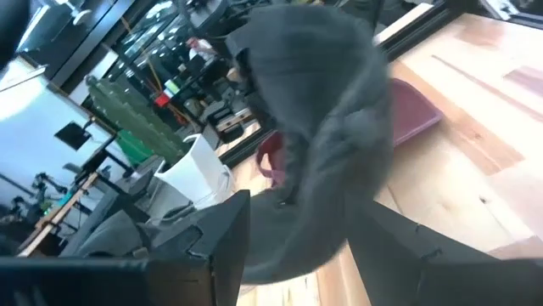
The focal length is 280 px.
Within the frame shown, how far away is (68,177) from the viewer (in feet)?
12.803

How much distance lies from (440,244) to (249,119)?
300 mm

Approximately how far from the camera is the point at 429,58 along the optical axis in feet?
1.653

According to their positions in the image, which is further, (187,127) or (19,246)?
(187,127)

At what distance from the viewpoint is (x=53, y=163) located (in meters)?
3.988

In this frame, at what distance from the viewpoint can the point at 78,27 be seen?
4162mm

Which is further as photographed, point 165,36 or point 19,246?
point 165,36

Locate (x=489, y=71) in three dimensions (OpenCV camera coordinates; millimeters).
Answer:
(307, -119, 385)

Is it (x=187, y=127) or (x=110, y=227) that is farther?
(x=187, y=127)

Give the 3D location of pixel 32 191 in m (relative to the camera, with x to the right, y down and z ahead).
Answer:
(-3.192, 0.478, 3.606)

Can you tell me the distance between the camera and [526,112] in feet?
1.012

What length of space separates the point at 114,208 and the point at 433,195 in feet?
12.179

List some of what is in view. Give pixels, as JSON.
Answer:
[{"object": "hat", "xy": [327, 144]}]

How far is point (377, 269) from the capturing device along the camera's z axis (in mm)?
79

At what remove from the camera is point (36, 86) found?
14.020 ft

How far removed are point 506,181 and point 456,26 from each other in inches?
14.99

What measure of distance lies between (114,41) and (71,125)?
153.2 cm

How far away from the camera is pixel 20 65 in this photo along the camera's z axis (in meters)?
4.209
